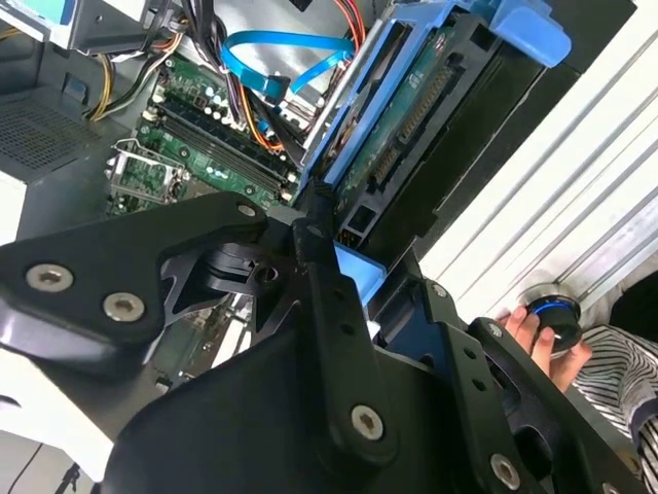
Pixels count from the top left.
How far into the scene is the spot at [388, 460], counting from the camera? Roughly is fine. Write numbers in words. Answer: two inches
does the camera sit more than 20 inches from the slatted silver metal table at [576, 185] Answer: no
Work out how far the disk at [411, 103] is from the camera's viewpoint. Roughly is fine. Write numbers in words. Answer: five inches
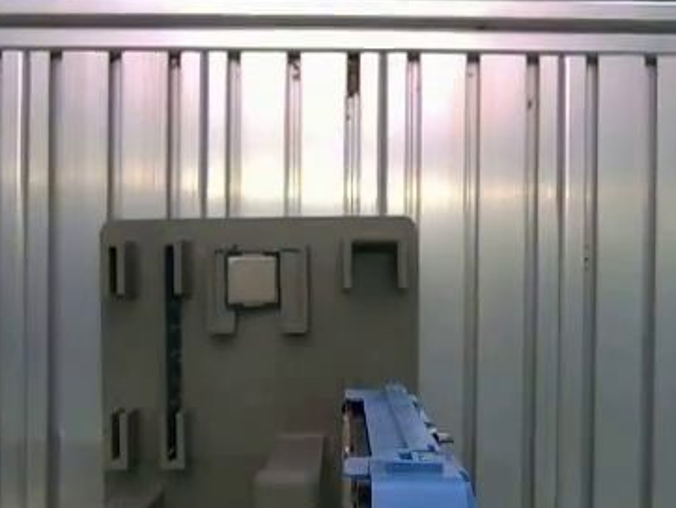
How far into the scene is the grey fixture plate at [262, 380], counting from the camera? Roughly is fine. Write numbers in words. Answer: nineteen inches
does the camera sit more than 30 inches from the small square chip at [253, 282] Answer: no
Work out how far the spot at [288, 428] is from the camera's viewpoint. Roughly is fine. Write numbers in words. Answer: nineteen inches
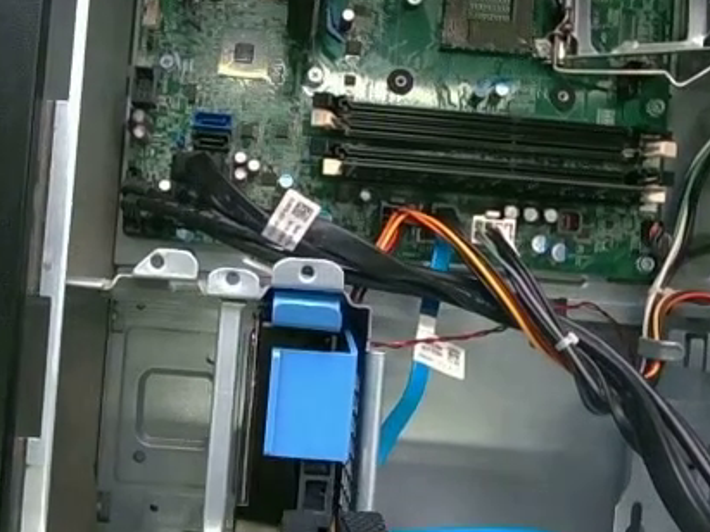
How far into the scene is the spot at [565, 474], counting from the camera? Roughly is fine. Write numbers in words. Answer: thirteen inches
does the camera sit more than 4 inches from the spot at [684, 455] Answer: yes
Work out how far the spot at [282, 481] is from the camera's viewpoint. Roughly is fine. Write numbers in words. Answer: seven inches
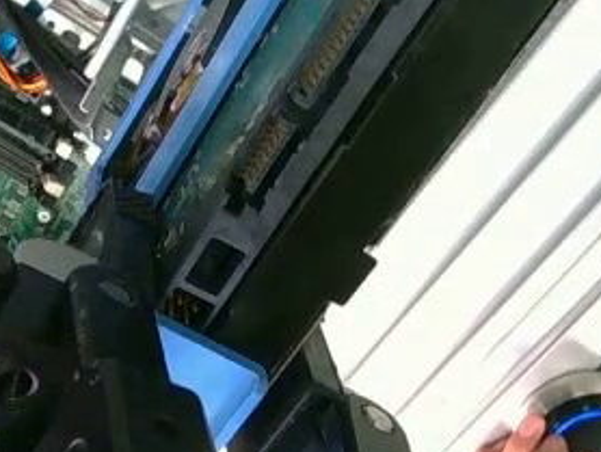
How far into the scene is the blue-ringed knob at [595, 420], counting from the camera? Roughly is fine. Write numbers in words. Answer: twenty inches
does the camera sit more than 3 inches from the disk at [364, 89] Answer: yes
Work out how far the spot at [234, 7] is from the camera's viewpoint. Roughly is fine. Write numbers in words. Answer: six inches
